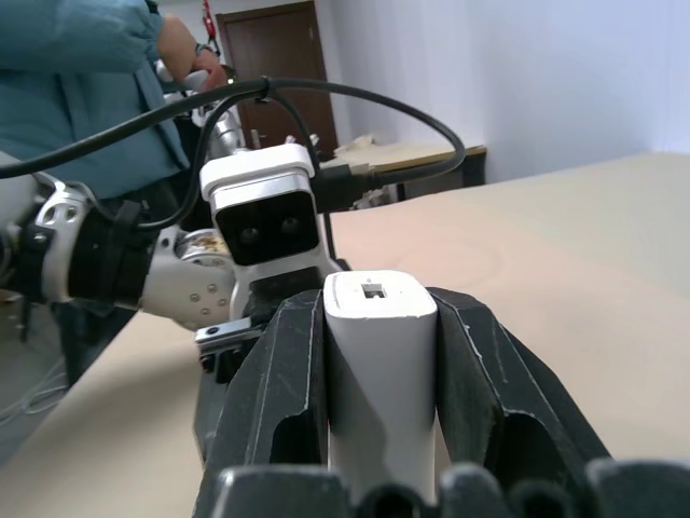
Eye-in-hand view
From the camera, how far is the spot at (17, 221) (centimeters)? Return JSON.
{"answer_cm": 23.0}
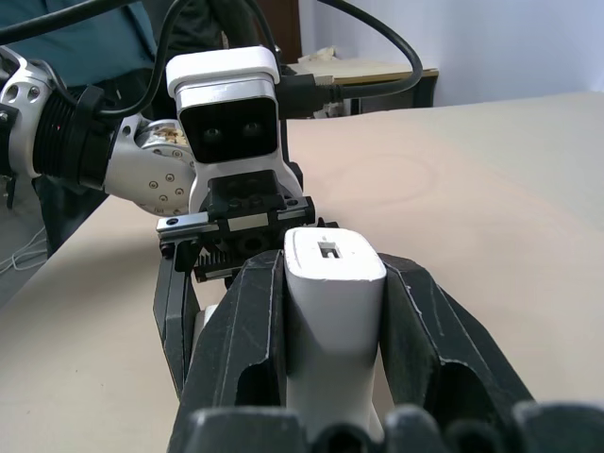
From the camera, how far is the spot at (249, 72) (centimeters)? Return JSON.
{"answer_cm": 15.2}
